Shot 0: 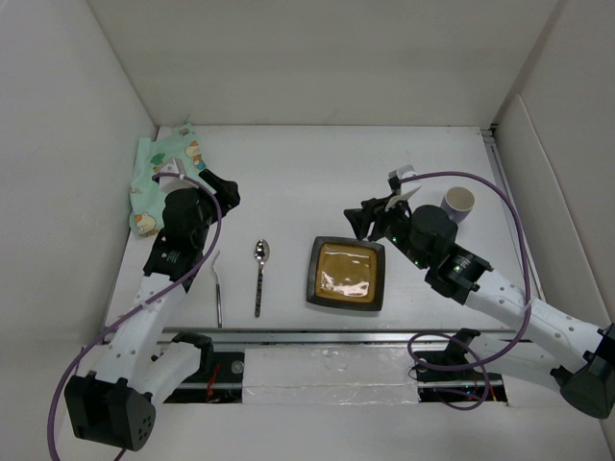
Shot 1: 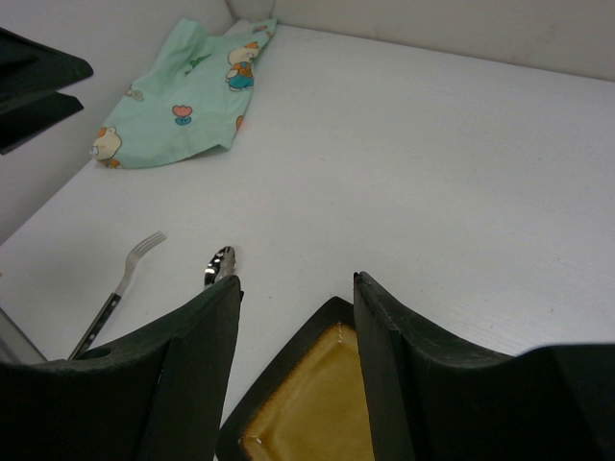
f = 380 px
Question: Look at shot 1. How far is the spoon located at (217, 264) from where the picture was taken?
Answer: It's about 46.3 cm away.

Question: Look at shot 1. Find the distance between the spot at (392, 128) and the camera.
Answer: Roughly 54.3 cm from the viewpoint.

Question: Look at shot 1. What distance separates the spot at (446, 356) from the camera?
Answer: I'd estimate 6.9 cm.

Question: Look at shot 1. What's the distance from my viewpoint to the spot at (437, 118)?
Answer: Close to 53.3 cm.

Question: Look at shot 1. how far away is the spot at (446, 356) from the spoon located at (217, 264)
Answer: 41.7 cm or so.

